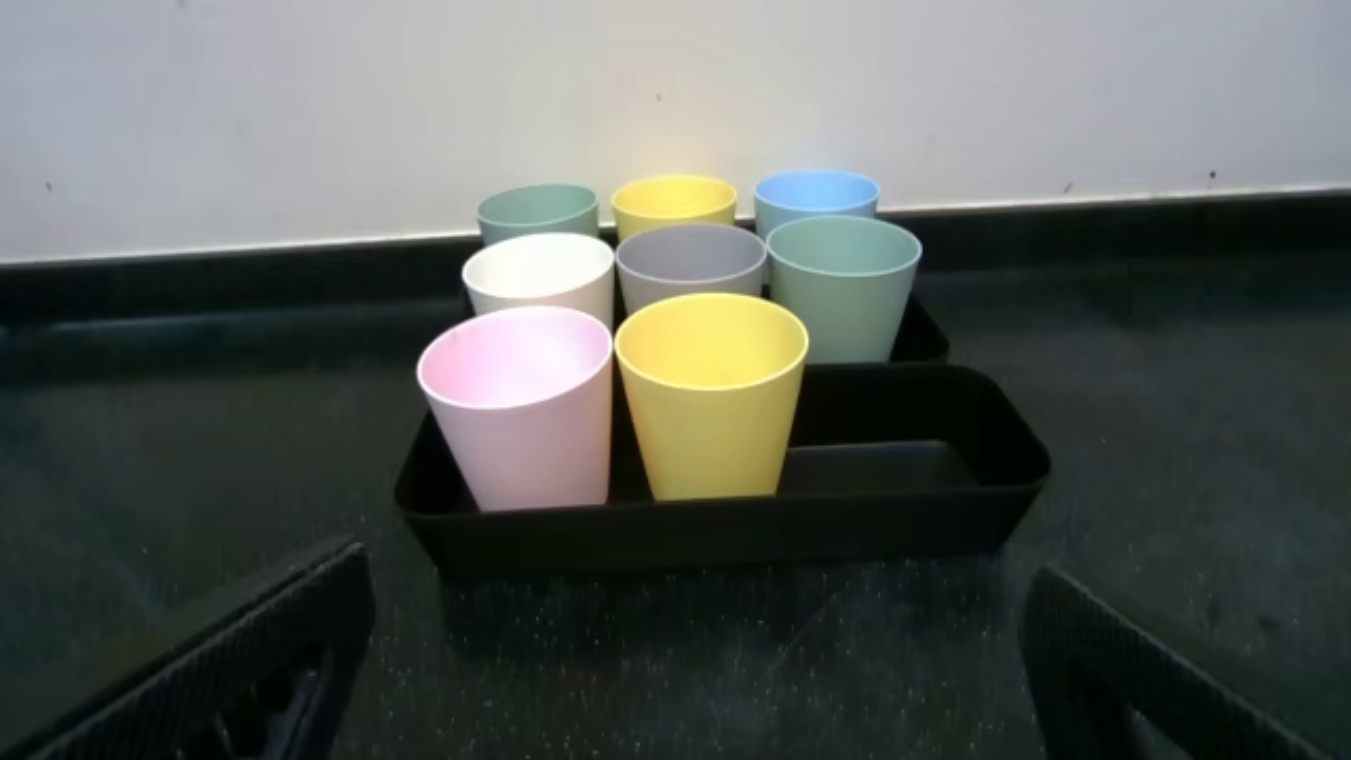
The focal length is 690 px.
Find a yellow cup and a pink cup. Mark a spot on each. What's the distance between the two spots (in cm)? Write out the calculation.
Yellow cup: pixel (710, 347), depth ≈ 31.8 cm
Pink cup: pixel (514, 368), depth ≈ 31.1 cm
Difference in the image plane ≈ 9.0 cm
Depth difference = 31.8 - 31.1 = 0.7 cm
Straight-line distance = √(difference in the image plane² + depth difference²) = √(9.0² + 0.7²) = 9.0 cm
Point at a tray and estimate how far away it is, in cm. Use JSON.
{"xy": [917, 467], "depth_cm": 33.9}
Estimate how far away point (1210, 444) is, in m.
0.346
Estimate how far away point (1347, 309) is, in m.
0.458
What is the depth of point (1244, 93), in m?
0.488
